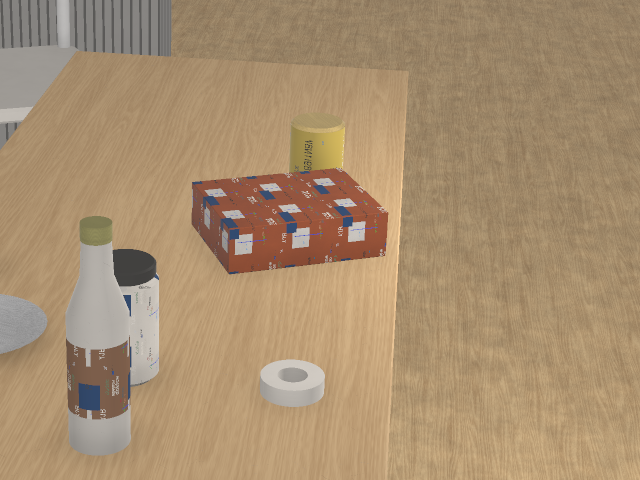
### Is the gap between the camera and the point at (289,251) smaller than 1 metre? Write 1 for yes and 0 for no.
0

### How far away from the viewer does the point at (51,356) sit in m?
1.63 metres.

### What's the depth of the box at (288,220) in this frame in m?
1.85 metres.

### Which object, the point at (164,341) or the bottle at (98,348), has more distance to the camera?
The point at (164,341).

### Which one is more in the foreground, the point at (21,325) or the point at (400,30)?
The point at (21,325).

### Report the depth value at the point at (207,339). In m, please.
1.68 metres.

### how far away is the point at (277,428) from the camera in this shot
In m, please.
1.51 metres.

